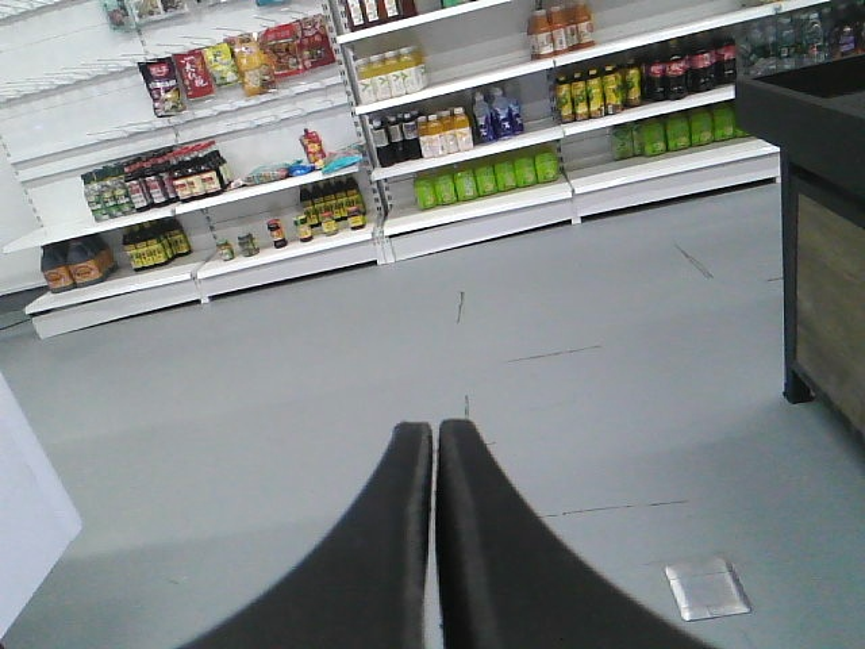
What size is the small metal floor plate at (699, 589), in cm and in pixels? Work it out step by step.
Physical size ~ 11.3 cm
Edge pixels: (674, 593), (739, 583)
Apparent size = sqrt((739 - 674)**2 + (593 - 583)**2) = 66 px
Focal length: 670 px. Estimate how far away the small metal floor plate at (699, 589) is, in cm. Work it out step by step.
Distance = focal length * physical size / apparent size = 670 * 11.3 / 66 = 114.7 cm
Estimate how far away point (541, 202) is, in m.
3.033
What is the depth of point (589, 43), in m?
2.975
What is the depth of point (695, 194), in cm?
301.5
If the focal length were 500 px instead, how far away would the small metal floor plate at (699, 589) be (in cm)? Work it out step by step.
Distance = focal length * physical size / apparent size = 500 * 11.3 / 66 = 85.6 cm
